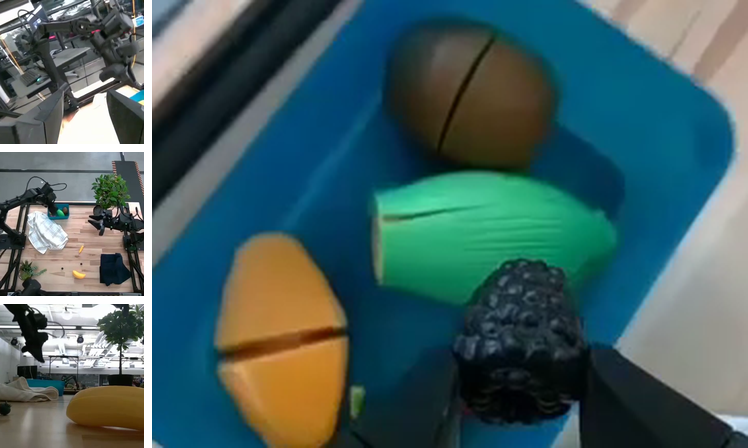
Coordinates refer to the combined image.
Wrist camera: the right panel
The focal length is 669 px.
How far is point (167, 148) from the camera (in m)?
0.245
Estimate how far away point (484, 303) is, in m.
0.110
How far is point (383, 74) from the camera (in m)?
0.246
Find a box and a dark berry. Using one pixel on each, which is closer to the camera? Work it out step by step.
Box: pixel (632, 85), depth ~ 23.4 cm
Dark berry: pixel (522, 342), depth ~ 10.1 cm
Depths: 10.1 < 23.4
Answer: dark berry
